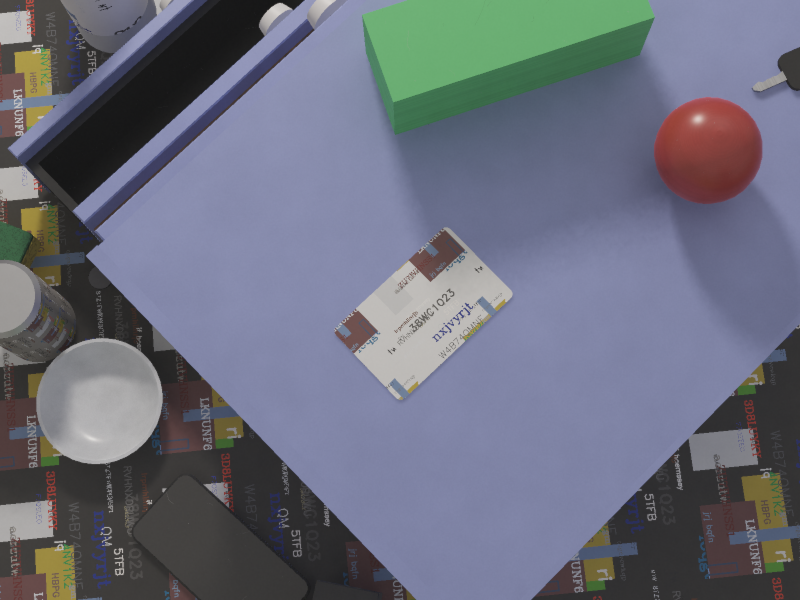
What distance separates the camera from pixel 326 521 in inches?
45.97

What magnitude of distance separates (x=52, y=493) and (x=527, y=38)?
674 millimetres

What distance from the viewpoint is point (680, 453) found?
1.18 metres

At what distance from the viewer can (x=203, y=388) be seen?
119.5cm

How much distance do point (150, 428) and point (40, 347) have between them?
11.7 cm

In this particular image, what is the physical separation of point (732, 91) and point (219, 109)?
0.34 metres

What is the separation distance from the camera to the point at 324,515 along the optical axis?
3.835 feet

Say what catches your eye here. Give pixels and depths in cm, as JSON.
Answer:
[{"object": "bowl", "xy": [99, 401], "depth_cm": 118.9}, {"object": "ball", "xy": [708, 150], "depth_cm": 68.8}]

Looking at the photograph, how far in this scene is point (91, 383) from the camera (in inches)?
46.97

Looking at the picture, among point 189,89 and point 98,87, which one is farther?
point 189,89

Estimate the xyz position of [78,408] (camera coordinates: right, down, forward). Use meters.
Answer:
(-0.285, 0.096, 1.188)

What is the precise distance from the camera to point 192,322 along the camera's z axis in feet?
2.39

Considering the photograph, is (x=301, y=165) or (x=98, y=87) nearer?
(x=301, y=165)

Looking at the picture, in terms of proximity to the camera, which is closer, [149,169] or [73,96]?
[149,169]

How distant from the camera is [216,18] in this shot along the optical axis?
1195 millimetres

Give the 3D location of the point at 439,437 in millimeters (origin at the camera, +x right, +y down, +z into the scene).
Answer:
(21, 73, 714)

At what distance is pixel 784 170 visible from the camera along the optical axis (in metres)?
0.74

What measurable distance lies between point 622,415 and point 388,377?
12.7cm
